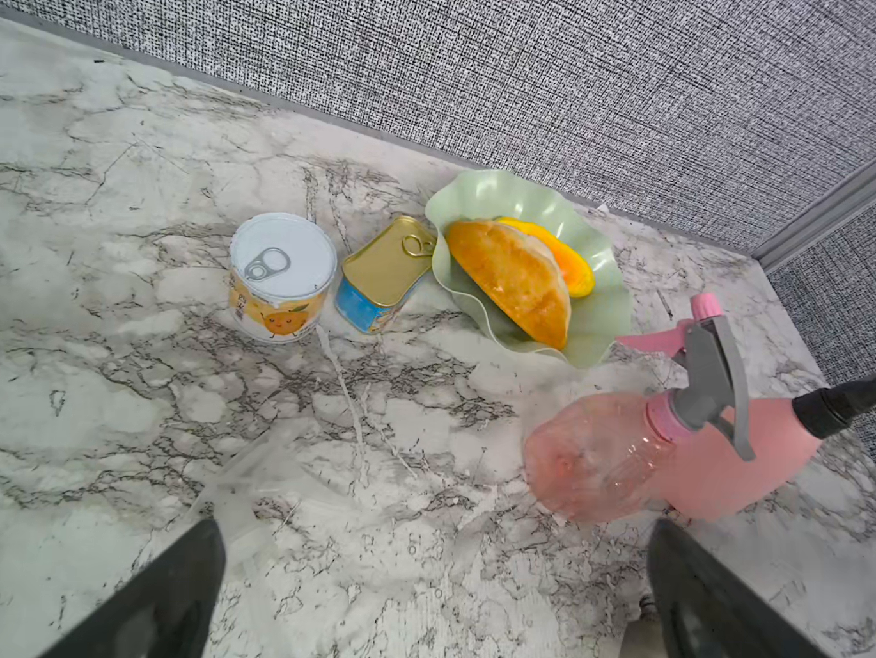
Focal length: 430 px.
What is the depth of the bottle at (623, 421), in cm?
30.4
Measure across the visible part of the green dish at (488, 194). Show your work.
Actual size ≈ 21.2 cm
Edges: (447, 185), (609, 348)
Size in the image = √((609 − 447)² + (348 − 185)²) = 230 px
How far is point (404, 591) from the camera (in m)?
0.275
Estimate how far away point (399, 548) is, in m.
0.286
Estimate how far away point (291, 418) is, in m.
0.301
